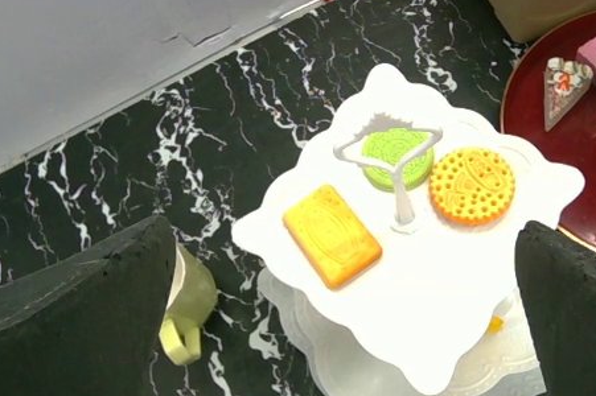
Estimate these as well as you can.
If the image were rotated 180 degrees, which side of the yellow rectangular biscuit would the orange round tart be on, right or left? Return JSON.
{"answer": "left"}
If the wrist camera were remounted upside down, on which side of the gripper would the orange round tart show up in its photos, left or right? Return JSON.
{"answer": "left"}
